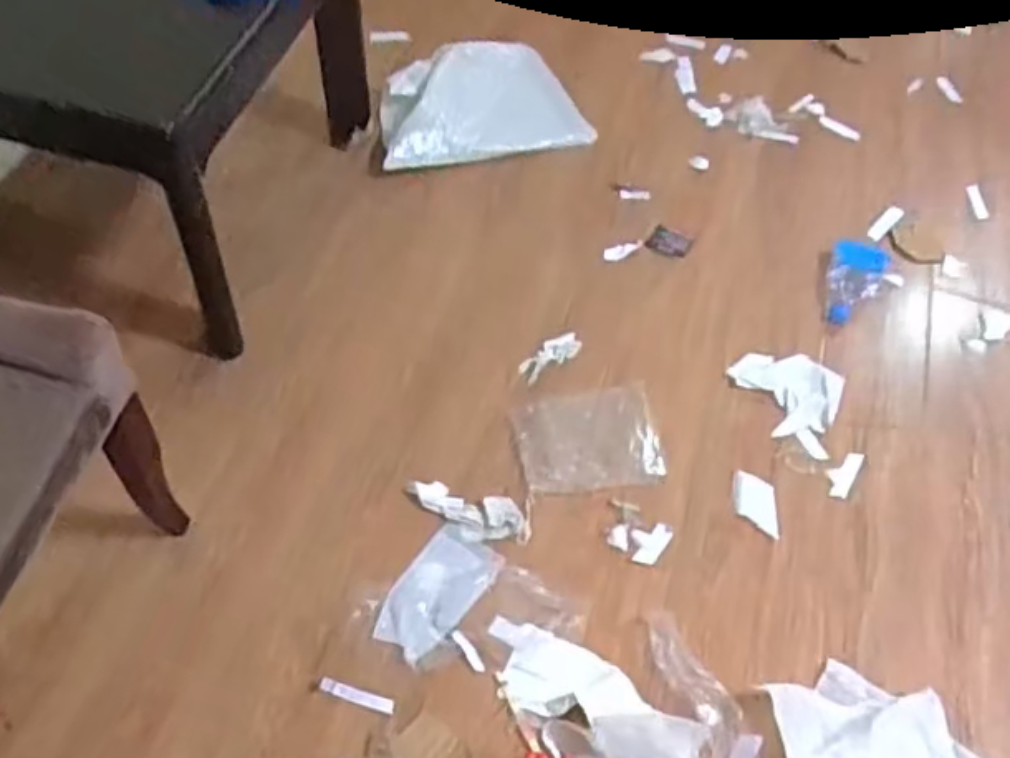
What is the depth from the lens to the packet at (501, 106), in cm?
179.8
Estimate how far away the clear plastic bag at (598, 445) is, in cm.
137.7
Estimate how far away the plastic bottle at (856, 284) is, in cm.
157.4
